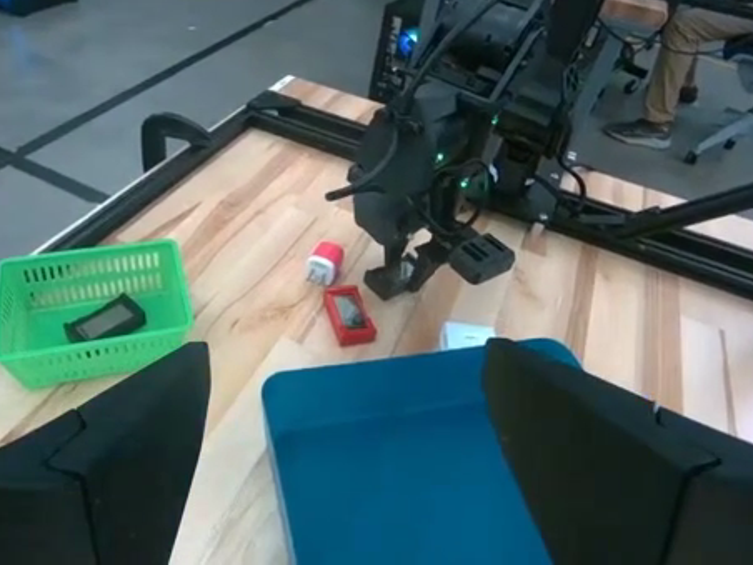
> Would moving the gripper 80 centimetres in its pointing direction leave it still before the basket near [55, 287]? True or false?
false
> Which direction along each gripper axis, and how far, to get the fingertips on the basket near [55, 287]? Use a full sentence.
Shift 23.9 centimetres to the left, 12.7 centimetres down and 35.8 centimetres forward.
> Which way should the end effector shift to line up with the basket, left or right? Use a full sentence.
With respect to the fingers, the basket is located on the left.
